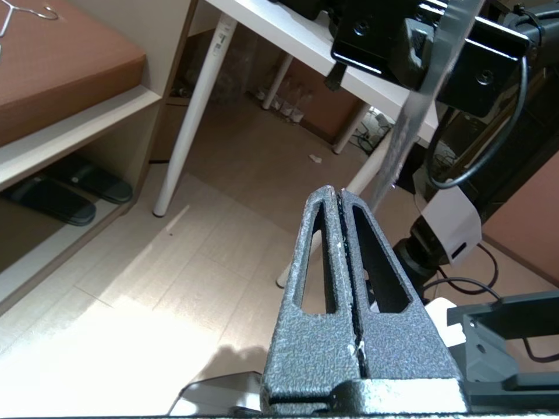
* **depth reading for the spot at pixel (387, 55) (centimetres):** 25.0
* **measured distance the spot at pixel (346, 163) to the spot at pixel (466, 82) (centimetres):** 192.4
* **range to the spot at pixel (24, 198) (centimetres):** 96.4
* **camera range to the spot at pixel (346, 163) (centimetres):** 211.9
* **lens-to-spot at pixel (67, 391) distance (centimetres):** 80.9
